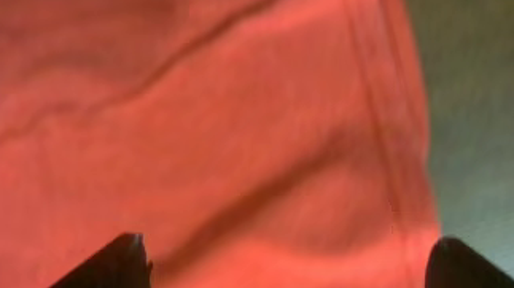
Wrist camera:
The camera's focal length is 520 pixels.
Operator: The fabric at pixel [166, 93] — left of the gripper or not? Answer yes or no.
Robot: Yes.
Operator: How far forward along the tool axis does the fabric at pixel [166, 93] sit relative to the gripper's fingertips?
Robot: 11.5 cm.
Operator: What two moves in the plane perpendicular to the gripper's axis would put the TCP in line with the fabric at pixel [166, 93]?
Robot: Left: 4.9 cm / down: 2.3 cm.
